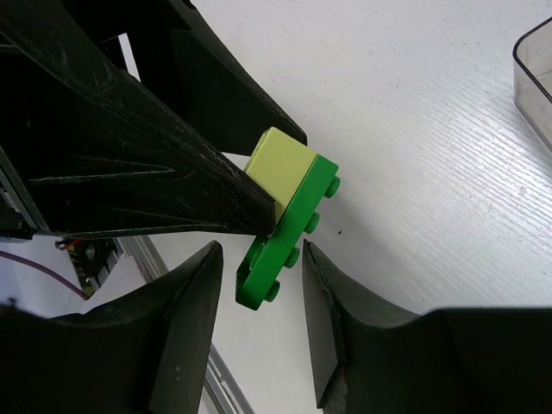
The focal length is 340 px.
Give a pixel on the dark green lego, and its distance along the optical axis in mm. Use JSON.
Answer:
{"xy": [292, 226], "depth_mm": 126}

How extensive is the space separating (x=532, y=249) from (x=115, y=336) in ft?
0.78

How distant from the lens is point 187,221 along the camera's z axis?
0.12 m

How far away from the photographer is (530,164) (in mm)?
209

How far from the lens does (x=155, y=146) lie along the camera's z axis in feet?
0.34

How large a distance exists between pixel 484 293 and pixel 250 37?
0.32m

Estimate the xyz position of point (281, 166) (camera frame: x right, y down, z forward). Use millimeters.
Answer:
(2, -16, 121)

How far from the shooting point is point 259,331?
313 millimetres

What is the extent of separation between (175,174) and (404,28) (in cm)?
24.4

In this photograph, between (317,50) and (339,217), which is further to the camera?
(317,50)

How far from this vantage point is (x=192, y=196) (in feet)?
0.38

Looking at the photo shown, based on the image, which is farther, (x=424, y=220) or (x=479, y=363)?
(x=424, y=220)

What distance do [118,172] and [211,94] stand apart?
0.185 ft

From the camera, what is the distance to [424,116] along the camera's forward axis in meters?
0.25

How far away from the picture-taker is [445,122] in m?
0.24

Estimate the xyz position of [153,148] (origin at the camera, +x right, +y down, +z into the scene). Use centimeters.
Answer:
(-3.8, -2.0, 10.5)

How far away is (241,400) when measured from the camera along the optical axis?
1.041 feet

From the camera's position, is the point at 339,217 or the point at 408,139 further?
the point at 339,217
